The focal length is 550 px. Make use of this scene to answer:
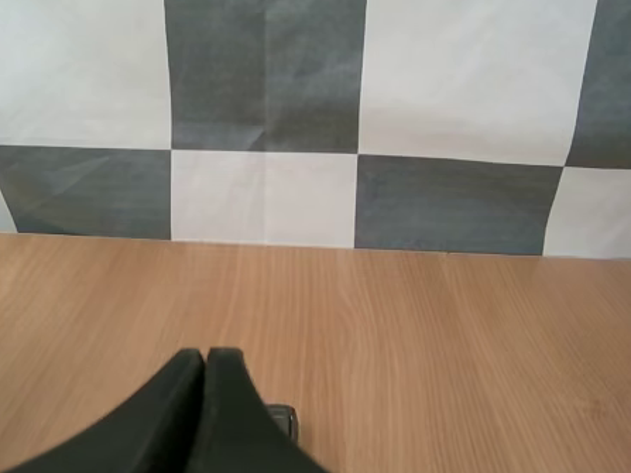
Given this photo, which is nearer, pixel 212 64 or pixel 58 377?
pixel 58 377

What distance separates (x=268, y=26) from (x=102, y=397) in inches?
11.48

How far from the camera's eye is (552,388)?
336mm

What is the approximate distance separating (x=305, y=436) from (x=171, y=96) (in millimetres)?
288

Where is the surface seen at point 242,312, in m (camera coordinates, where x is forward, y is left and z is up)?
(0.383, 0.052, -0.053)

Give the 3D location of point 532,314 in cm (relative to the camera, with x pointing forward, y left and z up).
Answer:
(40.0, -15.2, -5.5)

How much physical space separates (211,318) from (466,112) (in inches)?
9.69

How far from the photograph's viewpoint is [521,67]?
409 millimetres

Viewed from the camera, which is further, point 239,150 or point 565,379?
point 239,150

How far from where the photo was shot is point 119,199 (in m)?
0.459

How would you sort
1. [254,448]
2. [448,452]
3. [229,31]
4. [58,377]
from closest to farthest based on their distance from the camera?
[254,448], [448,452], [58,377], [229,31]

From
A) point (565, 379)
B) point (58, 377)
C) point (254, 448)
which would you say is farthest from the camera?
point (565, 379)

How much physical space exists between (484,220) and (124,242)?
30.3cm

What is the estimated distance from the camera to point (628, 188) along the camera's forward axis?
0.439 m

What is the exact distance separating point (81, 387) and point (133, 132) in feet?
0.731

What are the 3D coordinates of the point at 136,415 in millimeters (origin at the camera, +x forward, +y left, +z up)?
(81, 27, -27)

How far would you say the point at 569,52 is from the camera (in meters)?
0.402

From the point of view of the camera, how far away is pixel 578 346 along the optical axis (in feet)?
1.219

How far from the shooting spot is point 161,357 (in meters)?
0.337

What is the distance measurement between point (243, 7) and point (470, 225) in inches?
9.96

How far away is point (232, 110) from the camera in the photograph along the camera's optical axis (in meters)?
0.443

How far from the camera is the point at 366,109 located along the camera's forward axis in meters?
0.434

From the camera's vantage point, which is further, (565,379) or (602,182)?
(602,182)
